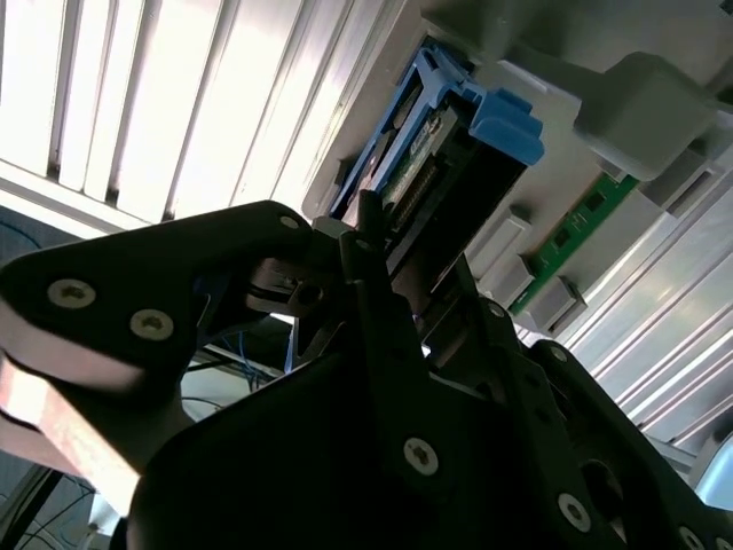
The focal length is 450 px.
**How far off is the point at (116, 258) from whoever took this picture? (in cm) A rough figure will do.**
8 cm

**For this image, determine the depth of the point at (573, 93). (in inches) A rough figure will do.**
6 in

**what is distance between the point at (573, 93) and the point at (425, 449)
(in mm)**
133 mm

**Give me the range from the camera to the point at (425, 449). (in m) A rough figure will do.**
0.07 m

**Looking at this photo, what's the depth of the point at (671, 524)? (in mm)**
81 mm

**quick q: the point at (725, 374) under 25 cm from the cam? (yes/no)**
no

